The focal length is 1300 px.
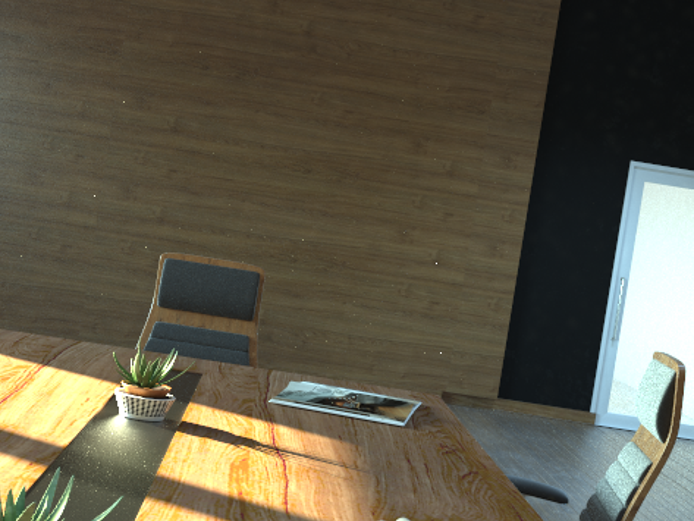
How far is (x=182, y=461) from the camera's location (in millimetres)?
2707

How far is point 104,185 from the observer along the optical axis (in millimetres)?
10191

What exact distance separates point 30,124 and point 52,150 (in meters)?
0.27

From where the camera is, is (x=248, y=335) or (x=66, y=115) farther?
(x=66, y=115)

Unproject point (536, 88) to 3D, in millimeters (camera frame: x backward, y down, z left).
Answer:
(-10332, -1370, -1510)

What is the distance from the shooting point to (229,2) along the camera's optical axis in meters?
10.2

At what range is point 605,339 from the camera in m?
10.5

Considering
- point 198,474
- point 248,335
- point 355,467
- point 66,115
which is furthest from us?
point 66,115

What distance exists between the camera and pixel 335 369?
10.3m

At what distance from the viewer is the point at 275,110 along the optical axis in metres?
10.2

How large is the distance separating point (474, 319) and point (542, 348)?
2.05 feet

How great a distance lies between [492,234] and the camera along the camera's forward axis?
1036 cm

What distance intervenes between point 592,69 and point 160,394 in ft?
26.0

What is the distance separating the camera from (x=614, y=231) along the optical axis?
10.5 metres

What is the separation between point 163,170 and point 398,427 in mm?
6885

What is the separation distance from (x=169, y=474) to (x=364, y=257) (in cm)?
779

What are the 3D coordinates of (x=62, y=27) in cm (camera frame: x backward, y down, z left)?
(-1012, -182, 222)

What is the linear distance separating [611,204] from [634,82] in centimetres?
100

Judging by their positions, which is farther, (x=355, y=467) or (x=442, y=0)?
(x=442, y=0)

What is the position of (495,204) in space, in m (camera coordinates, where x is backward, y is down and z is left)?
(-10.35, -0.45, -1.18)

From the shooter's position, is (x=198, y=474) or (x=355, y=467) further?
(x=355, y=467)

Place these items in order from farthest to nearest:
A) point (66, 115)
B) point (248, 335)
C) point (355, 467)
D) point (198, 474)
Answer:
point (66, 115) → point (248, 335) → point (355, 467) → point (198, 474)

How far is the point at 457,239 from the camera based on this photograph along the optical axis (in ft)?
34.0
